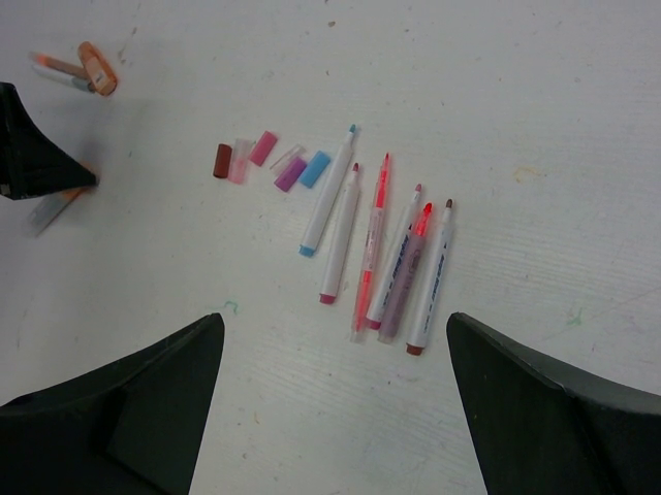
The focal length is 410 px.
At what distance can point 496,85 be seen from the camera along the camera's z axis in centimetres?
29.3

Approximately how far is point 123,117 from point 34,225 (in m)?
0.172

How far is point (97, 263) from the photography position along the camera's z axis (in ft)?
1.387

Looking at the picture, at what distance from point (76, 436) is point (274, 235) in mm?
284

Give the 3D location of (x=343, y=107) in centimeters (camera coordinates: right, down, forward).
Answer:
(0.4, -12.2, 33.8)

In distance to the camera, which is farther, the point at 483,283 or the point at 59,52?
the point at 59,52

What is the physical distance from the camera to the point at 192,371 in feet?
0.380

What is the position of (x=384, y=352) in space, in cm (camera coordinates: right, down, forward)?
(3.3, 7.1, 29.4)

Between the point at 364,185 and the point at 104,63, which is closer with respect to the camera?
the point at 364,185

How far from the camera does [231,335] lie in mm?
346

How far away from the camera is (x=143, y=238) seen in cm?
40.3

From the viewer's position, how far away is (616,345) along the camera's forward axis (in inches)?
9.51

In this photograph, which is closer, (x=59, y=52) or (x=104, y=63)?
(x=104, y=63)

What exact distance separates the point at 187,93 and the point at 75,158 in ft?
0.549

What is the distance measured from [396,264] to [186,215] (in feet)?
0.698

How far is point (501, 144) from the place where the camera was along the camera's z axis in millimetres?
285

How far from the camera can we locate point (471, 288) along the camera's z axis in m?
0.278

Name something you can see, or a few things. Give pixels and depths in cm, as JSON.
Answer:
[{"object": "thin pens", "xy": [341, 232], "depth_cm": 31.3}]
